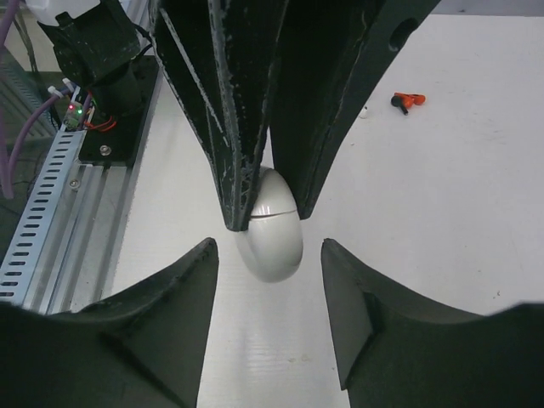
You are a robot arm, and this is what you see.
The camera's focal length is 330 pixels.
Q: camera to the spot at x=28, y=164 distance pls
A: 83.3 centimetres.
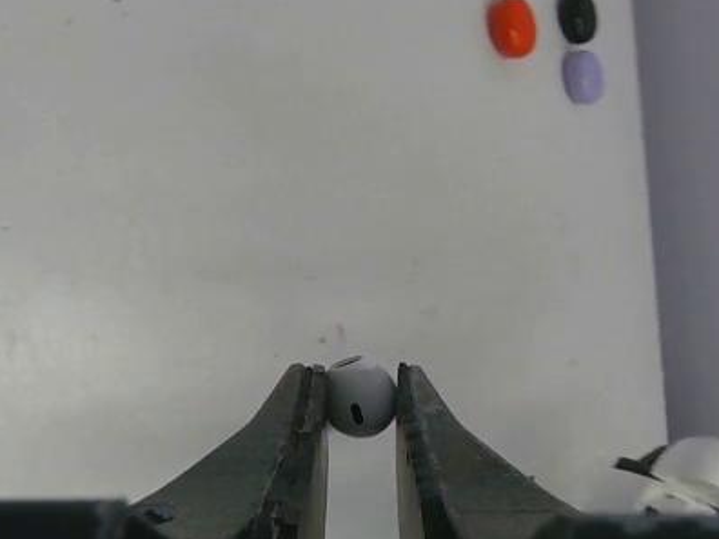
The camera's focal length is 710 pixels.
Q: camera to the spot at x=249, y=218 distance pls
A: 38.4 centimetres.
